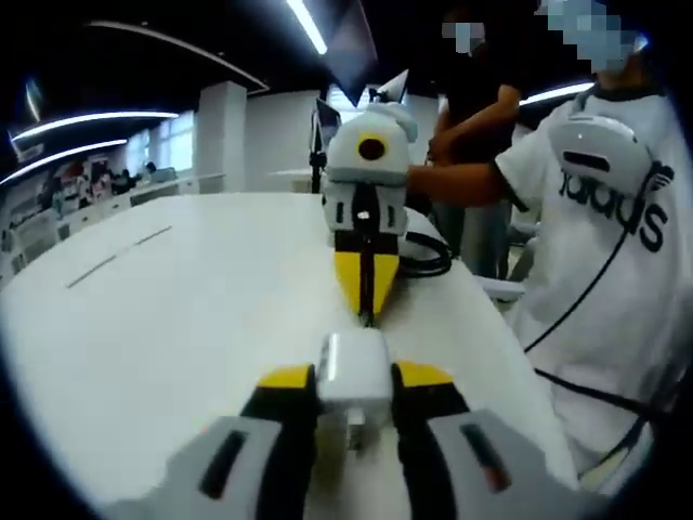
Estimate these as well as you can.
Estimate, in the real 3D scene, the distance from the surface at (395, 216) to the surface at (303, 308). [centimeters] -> 11.9 centimeters
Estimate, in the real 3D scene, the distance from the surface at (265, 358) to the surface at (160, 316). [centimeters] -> 11.9 centimeters
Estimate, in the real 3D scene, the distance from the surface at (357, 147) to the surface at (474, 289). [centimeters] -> 20.1 centimeters
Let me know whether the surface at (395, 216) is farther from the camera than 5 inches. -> Yes
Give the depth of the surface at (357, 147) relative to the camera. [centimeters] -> 18.6 centimeters
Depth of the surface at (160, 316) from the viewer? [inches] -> 6.0 inches
